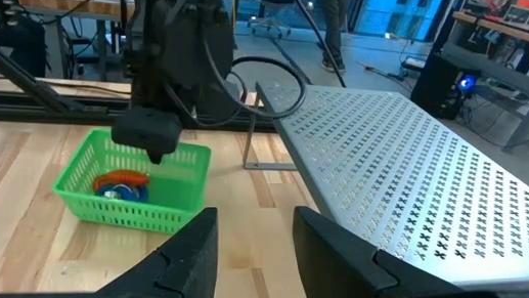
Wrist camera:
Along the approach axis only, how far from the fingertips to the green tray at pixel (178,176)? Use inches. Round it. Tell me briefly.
Still 13 in.
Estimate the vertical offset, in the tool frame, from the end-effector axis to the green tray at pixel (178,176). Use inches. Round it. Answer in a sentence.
Move the gripper 4 in down.
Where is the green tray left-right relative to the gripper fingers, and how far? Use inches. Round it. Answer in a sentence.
It comes to 3 in left.
